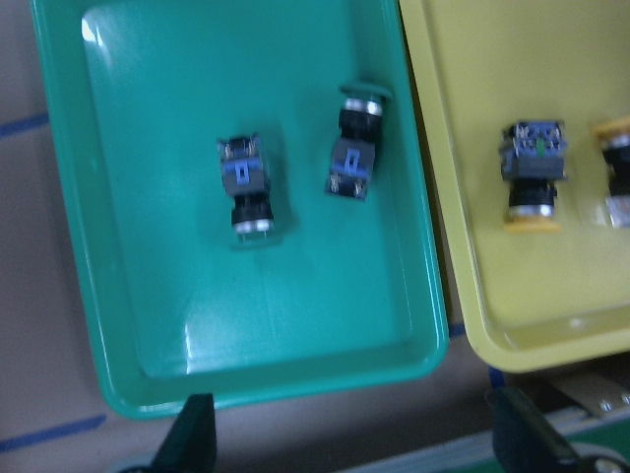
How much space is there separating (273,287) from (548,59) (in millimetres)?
267

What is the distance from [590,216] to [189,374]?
1.075 ft

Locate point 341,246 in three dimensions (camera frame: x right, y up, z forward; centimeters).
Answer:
(1.5, -1.0, 34.4)

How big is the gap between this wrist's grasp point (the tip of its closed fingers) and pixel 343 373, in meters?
0.175

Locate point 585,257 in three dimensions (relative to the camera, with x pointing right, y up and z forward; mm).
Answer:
(201, -18, 344)

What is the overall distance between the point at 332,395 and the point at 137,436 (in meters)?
0.155

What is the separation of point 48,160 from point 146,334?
15.1 cm

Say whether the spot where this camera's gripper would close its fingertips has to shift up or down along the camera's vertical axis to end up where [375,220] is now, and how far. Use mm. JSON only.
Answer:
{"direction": "up", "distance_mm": 70}

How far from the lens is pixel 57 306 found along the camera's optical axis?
0.349m

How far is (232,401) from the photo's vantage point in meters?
0.325

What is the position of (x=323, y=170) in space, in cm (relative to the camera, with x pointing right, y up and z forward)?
(0.2, 4.7, 34.3)

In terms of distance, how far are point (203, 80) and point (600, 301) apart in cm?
34.3

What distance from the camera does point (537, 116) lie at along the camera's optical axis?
34.0cm

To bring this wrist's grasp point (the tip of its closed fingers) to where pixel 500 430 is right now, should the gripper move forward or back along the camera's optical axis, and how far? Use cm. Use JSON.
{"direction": "back", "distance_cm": 2.0}

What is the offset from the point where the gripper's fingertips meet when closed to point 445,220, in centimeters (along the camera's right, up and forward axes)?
(7.6, 6.9, 15.7)

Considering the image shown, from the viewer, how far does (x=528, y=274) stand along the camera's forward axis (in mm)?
344

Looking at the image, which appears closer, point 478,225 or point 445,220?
point 445,220

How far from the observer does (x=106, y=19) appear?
33.6 cm

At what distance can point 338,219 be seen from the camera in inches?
13.53

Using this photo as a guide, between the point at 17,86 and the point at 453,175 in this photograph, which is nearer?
the point at 453,175

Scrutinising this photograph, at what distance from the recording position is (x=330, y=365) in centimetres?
33.8

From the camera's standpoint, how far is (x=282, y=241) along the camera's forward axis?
34.5 cm

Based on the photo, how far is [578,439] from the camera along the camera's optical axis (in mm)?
284

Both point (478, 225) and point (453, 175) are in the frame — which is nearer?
point (453, 175)

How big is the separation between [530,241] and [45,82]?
36.6 cm
